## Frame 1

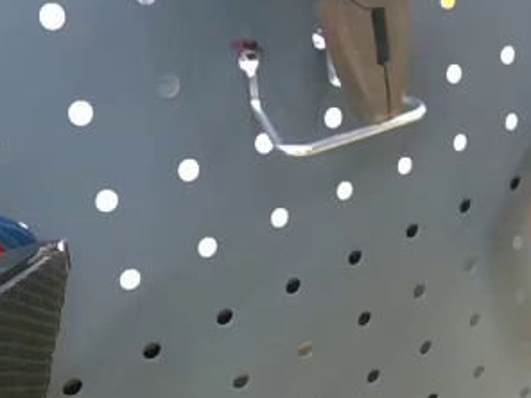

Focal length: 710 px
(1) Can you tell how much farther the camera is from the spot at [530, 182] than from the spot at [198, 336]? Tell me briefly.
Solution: Looks like 4.8 cm.
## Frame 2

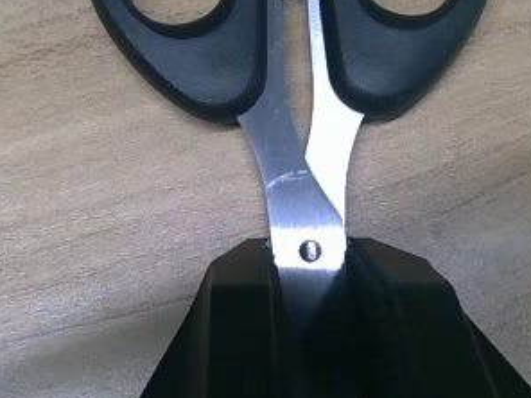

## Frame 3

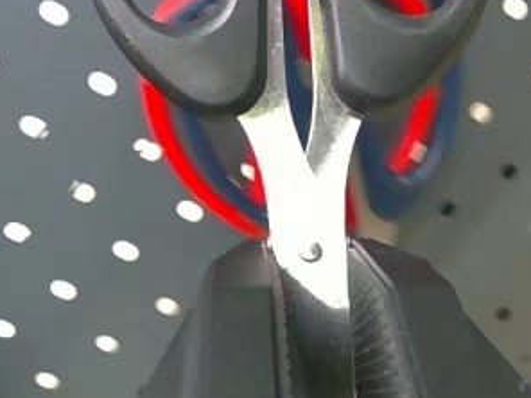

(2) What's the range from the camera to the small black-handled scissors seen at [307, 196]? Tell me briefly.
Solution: Somewhere near 9.9 cm.
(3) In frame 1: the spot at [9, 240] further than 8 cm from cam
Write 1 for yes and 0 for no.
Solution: 1
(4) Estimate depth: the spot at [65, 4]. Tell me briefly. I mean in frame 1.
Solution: That's 16.1 cm.
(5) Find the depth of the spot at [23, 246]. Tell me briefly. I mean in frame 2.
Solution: 10.6 cm from the camera.
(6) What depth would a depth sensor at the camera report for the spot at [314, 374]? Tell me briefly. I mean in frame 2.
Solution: I'd estimate 9.5 cm.
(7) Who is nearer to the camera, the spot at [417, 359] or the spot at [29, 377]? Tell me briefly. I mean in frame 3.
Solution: That would be the spot at [417, 359].
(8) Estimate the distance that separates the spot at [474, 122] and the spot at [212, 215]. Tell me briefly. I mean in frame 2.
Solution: Approximately 4.4 cm.
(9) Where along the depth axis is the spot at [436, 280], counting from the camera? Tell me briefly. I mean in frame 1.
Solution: 24.3 cm or so.
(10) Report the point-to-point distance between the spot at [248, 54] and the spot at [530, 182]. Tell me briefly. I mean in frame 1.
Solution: That's roughly 12.3 cm.
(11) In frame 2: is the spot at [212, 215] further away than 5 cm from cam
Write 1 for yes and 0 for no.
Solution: 1
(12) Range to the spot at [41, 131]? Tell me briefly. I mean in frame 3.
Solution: Roughly 20.2 cm from the viewpoint.
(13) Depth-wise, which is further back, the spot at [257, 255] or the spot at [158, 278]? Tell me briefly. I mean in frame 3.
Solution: The more distant is the spot at [158, 278].
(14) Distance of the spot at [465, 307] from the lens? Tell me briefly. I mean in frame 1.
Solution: It's roughly 25.5 cm from the lens.
